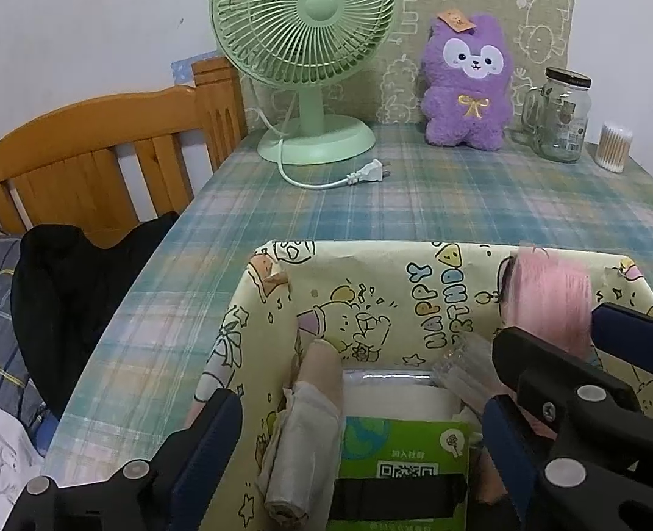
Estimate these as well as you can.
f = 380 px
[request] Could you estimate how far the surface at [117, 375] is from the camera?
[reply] 24.1 centimetres
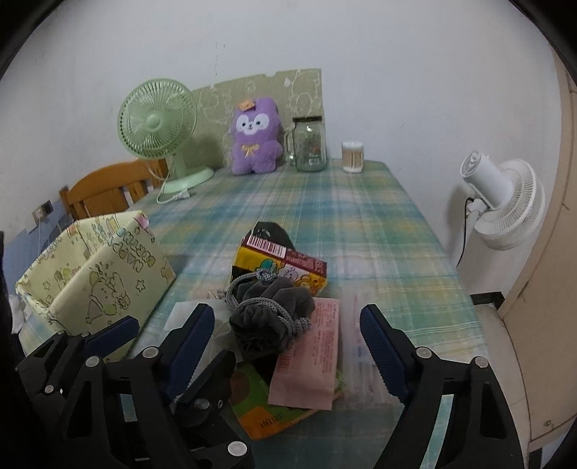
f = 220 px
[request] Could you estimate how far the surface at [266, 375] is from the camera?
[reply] 13.6 centimetres
